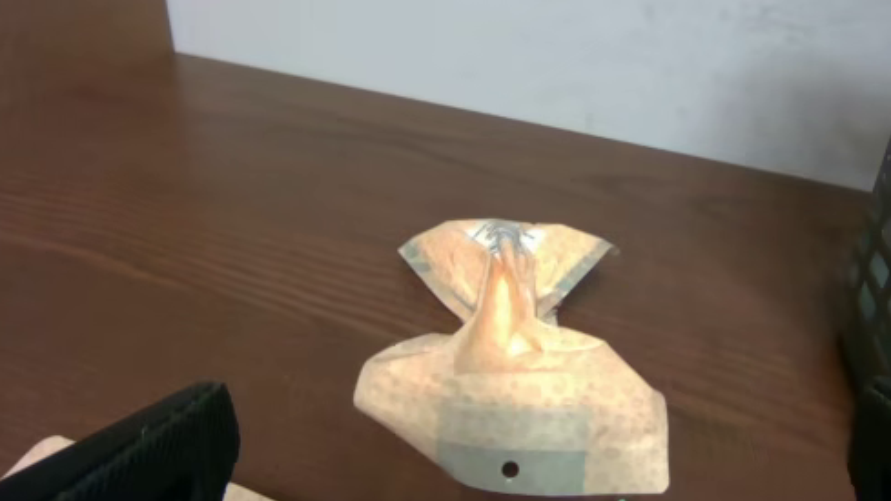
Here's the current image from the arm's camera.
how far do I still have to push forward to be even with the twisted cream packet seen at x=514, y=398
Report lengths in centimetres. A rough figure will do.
Close to 13 centimetres.
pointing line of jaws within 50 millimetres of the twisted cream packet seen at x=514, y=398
No
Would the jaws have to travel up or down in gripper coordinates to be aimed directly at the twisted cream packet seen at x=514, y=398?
The gripper should go down.
